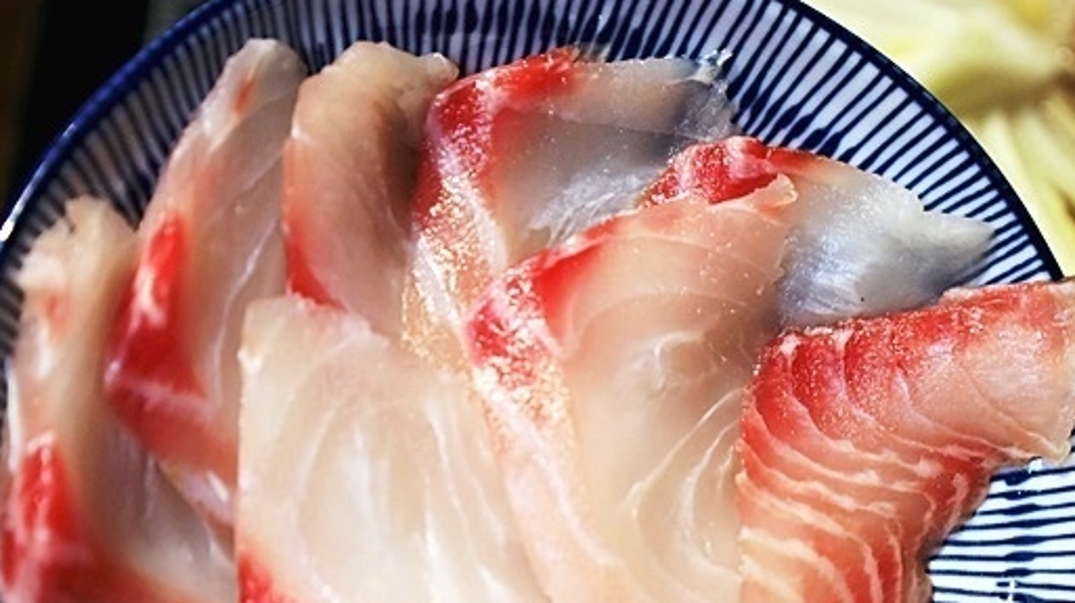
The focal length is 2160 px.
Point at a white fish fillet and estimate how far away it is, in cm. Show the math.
Position in the image: (206, 275)
Opposite edges: (168, 472), (252, 40)
Size in pixels = √((252 − 168)² + (472 − 40)²) = 440 px
Actual size ≈ 5.5 cm
Distance from the camera = focal length × actual size / size in pixels = 2160 × 5.5 / 440 = 27.0 cm
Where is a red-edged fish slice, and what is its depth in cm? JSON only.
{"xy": [631, 428], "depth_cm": 27.6}
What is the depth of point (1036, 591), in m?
0.288
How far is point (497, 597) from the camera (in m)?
0.271
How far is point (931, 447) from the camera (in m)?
0.285
